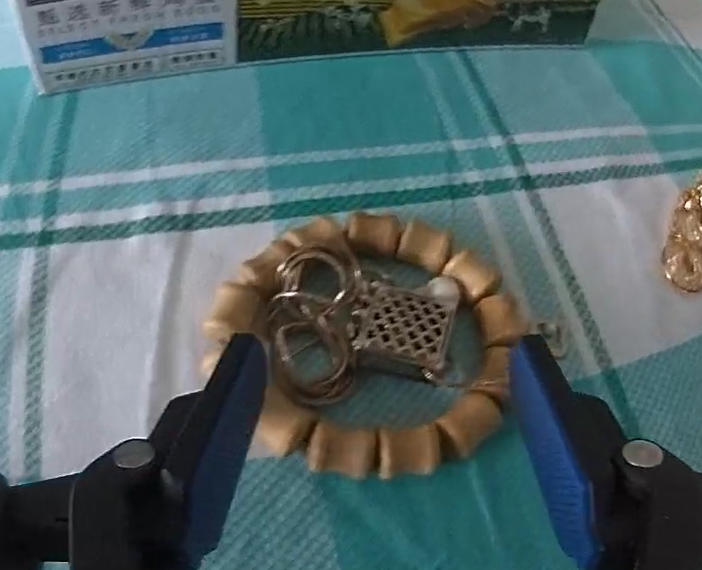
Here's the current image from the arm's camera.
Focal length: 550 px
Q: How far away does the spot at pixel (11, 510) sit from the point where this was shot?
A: Depth: 0.070 meters.
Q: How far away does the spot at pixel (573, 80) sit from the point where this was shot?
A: Depth: 0.243 meters.
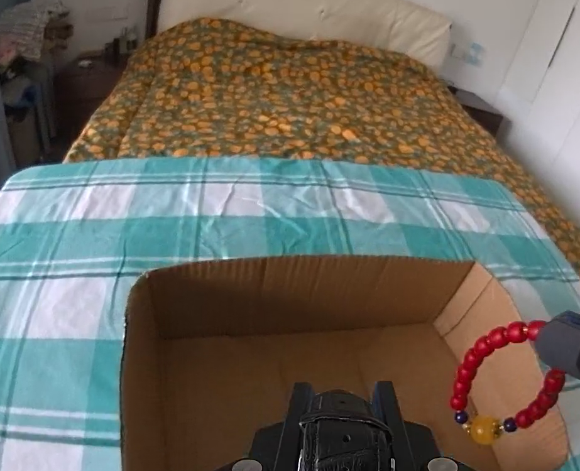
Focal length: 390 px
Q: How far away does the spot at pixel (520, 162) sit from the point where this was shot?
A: Depth: 2.279 meters.
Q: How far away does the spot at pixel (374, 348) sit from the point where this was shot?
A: Depth: 0.342 meters.
